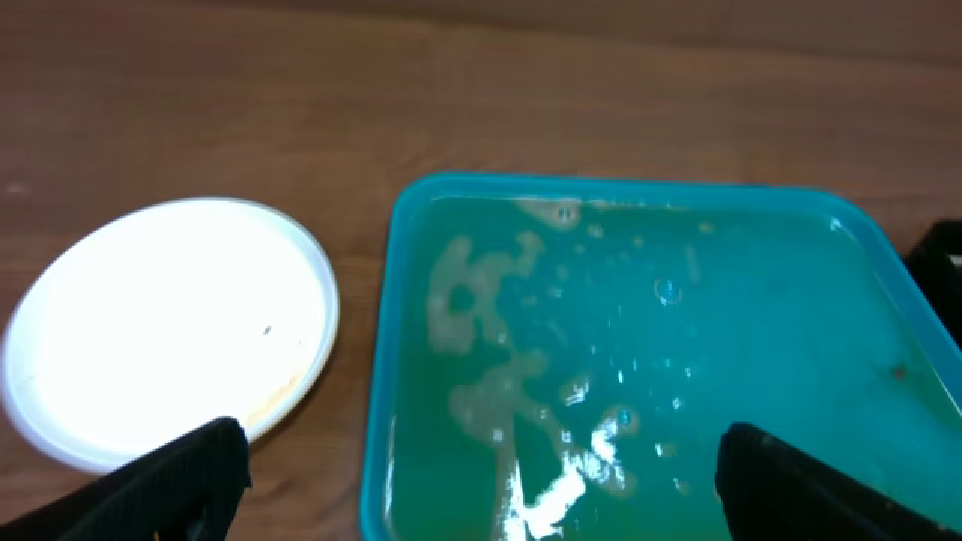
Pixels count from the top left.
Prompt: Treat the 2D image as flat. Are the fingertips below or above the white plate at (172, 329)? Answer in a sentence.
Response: In the 2D image, the fingertips are below the white plate at (172, 329).

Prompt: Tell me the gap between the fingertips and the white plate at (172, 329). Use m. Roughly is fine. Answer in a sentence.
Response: The white plate at (172, 329) is located 0.30 m from the end effector's fingertips.

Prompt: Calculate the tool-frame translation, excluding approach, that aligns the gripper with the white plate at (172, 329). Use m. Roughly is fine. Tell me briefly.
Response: Shift 0.20 m to the left and 0.10 m down.

